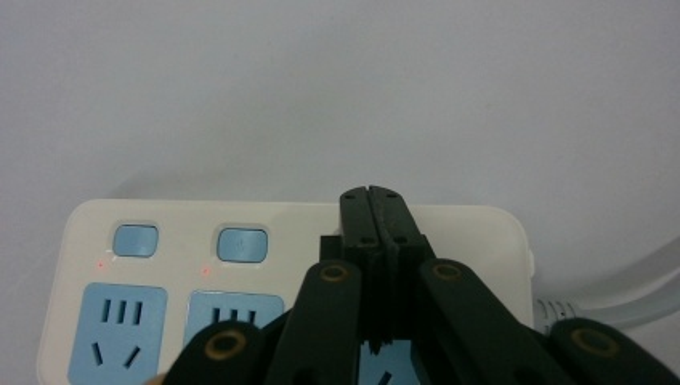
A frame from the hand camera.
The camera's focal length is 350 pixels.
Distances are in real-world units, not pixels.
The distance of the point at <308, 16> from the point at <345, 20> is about 2cm.
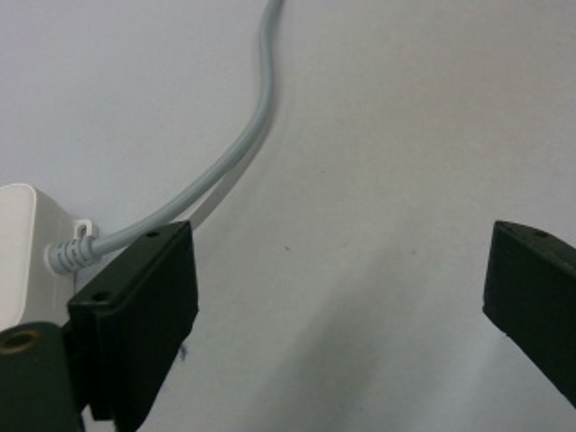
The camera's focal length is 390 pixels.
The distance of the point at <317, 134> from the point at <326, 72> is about 5cm.
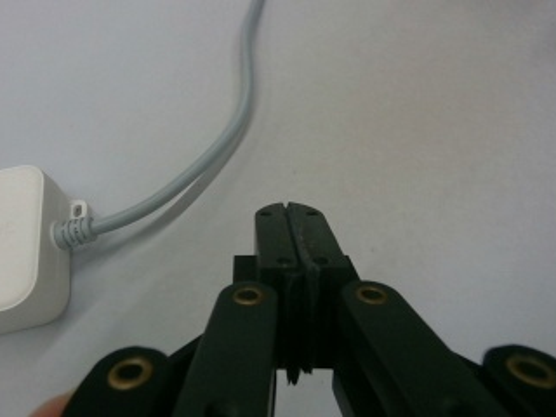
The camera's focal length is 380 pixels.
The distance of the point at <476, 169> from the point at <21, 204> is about 22cm.
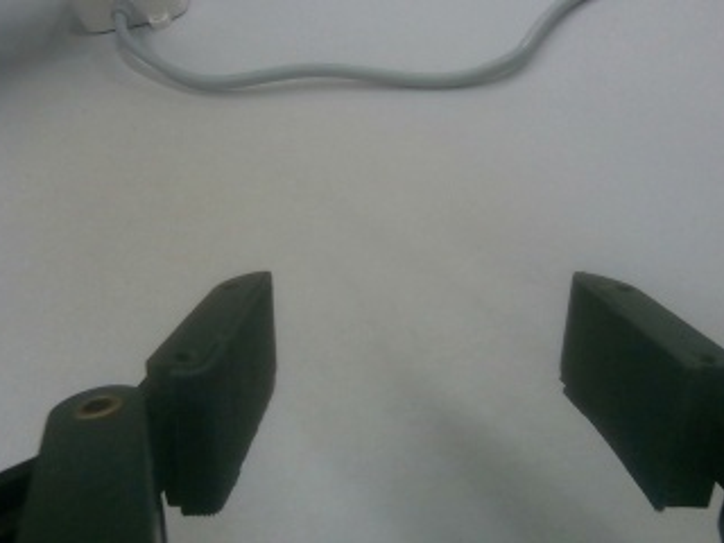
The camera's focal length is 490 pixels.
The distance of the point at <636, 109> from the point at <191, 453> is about 23cm.
